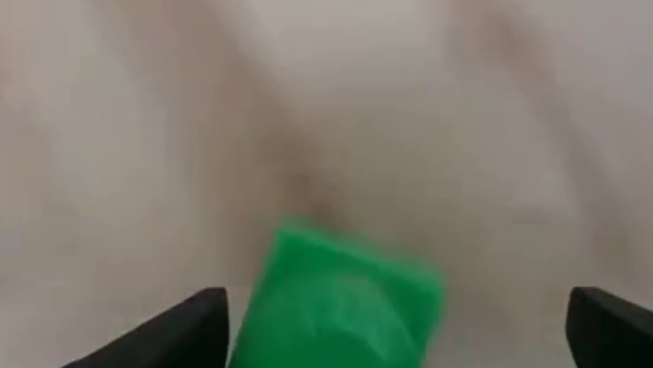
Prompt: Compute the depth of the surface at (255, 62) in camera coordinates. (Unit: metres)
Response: 0.118 meters

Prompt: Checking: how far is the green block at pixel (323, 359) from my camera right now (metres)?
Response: 0.090 meters

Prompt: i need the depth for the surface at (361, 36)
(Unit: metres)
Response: 0.115 meters

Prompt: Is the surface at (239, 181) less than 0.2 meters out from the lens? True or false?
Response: true

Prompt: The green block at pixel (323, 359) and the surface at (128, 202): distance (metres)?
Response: 0.058 meters

